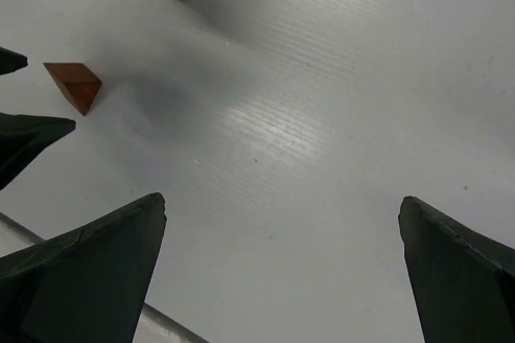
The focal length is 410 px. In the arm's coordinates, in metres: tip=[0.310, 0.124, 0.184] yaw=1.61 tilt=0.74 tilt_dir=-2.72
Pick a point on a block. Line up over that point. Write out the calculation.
Block: at (76, 82)
Spot straight below the gripper: (367, 134)
Error right in the picture ≈ -0.248 m
Error up in the picture ≈ 0.038 m
Picture right, in the arm's axes = (cos(yaw), sin(yaw)) = (cos(1.61), sin(1.61)) = (-0.039, 0.999)
Picture up, in the arm's axes = (-sin(yaw), cos(yaw)) = (-0.999, -0.039)
Move = error right × picture right + error up × picture up = -0.248 × (-0.039, 0.999) + 0.038 × (-0.999, -0.039) = (-0.028, -0.249) m
Goal = tip + move = (0.310, 0.124) + (-0.028, -0.249) = (0.282, -0.125) m
Length of the move = √((-0.028)² + (-0.249)²) = 0.251 m
Lined up to begin with (within 0.02 m)? 0.251 ≥ 0.02, so no
